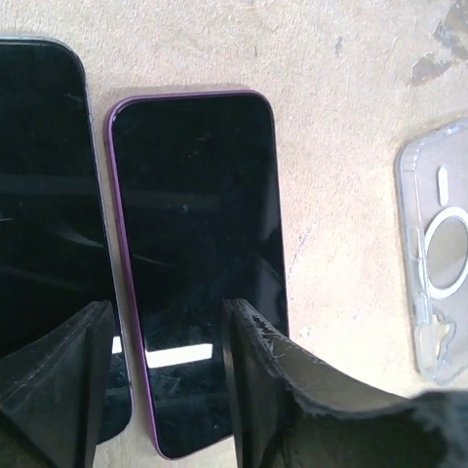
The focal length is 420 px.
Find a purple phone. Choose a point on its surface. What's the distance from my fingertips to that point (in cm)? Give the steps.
Where the fingertips would meet: pixel (169, 309), depth ≈ 14.8 cm
Purple phone: pixel (189, 140), depth ≈ 15.7 cm
Forward = object depth - fingertip depth = 15.7 - 14.8 = 0.9 cm
Right of the fingertips ≈ 0.7 cm
Down from the fingertips ≈ -6.1 cm
Distance = √(forward² + right² + down²) = √(0.9² + 0.7² + (-6.1)²) = 6.2 cm
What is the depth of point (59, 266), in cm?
14.2
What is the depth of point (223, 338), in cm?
16.6
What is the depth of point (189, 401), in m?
0.173
